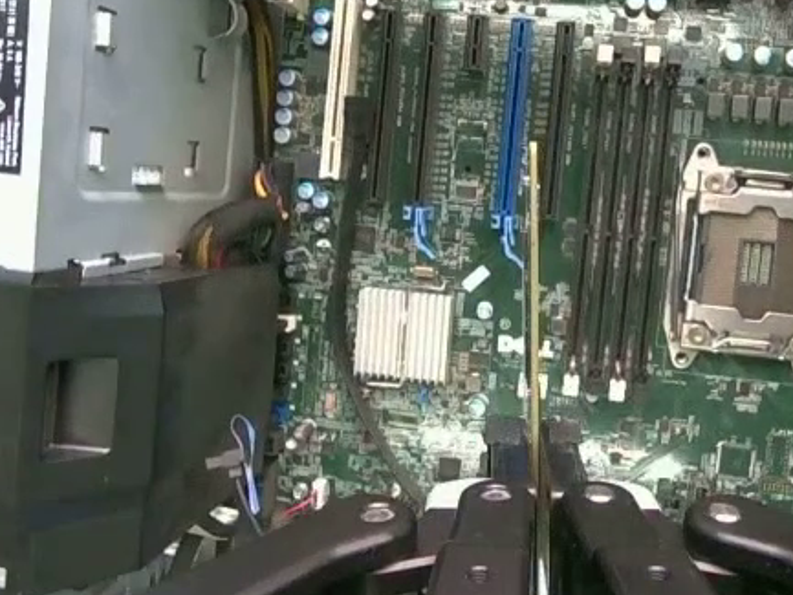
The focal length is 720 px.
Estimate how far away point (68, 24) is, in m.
0.216
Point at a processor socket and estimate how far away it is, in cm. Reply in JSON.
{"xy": [755, 262], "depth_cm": 32.5}
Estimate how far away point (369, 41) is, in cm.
34.4
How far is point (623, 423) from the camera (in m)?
0.336
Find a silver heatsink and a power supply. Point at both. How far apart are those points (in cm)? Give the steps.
Silver heatsink: pixel (403, 335), depth ≈ 33.9 cm
Power supply: pixel (4, 13), depth ≈ 20.7 cm
Difference across the image ≈ 15.1 cm
Depth difference = 33.9 - 20.7 = 13.2 cm
Distance = √(difference across the image² + depth difference²) = √(15.1² + 13.2²) = 20.1 cm
